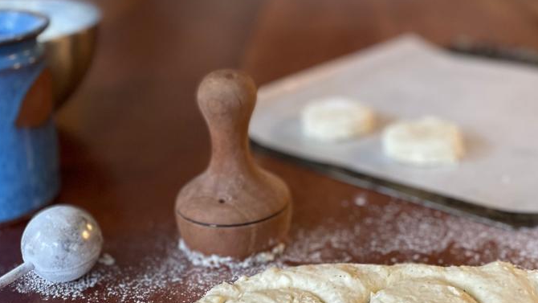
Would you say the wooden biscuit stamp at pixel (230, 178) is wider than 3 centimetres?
yes
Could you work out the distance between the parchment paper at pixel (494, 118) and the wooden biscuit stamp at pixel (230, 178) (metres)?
It's about 0.294 metres.
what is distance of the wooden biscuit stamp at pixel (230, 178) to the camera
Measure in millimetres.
Around 600 millimetres.
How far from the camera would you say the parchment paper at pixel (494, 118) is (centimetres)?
I'd say 82.3 centimetres.
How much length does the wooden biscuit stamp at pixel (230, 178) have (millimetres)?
It measures roughly 107 millimetres.
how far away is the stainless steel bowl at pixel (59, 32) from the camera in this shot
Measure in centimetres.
The depth is 78.7 centimetres.
